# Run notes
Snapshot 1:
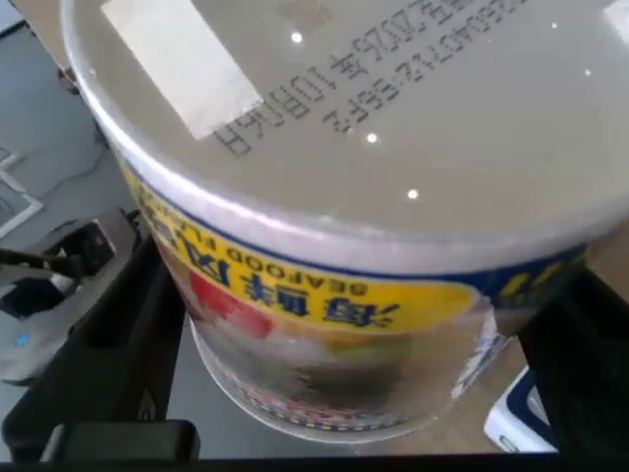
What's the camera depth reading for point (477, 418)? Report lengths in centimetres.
41.0 cm, roughly.
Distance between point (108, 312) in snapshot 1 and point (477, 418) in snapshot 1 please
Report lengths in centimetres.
It's about 41.1 cm.
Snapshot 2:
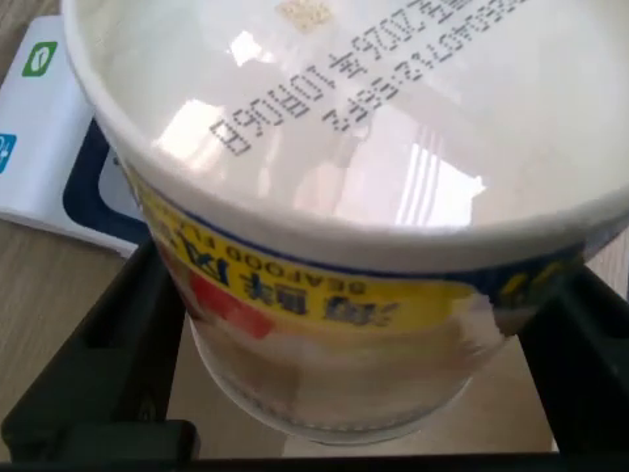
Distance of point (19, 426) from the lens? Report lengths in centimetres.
Estimated at 6.6 cm.
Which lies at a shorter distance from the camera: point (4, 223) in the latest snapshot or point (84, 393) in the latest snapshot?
Point (84, 393) in the latest snapshot, it seems.
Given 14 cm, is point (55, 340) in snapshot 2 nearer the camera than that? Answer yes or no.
No
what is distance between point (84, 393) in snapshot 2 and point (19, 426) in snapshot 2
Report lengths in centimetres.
About 1.0 cm apart.
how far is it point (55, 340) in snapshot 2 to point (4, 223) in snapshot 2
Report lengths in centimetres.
7.2 cm or so.
